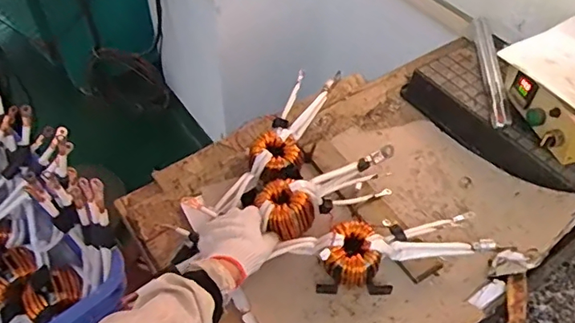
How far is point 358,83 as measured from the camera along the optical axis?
976mm

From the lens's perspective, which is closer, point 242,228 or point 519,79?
point 242,228

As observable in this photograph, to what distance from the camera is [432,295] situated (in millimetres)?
688

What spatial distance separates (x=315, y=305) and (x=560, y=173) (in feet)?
1.42

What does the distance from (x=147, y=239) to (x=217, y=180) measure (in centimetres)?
14.9

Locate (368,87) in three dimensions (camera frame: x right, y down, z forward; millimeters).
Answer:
(159, -146, 976)

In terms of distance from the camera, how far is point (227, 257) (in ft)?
1.93

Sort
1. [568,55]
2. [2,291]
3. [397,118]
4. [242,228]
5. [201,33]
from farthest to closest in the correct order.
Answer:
[201,33]
[397,118]
[568,55]
[2,291]
[242,228]

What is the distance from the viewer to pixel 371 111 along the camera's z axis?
94.8 centimetres

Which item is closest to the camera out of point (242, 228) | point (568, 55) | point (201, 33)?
point (242, 228)

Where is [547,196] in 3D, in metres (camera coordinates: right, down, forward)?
(0.394, 0.053, 0.751)

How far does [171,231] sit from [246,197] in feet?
0.41

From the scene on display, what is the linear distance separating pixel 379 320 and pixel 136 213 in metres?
0.40

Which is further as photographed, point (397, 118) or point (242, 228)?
point (397, 118)

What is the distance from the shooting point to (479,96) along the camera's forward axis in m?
0.88

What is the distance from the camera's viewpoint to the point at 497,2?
0.98 m

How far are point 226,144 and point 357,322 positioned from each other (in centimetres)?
38.3

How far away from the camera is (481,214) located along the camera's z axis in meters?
0.77

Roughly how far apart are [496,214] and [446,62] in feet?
1.07

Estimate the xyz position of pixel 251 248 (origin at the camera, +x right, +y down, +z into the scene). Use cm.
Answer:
(-4.4, 10.8, 61.3)

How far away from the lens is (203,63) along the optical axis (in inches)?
60.18

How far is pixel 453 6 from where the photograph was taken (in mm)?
1011

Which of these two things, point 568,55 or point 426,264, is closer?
point 426,264
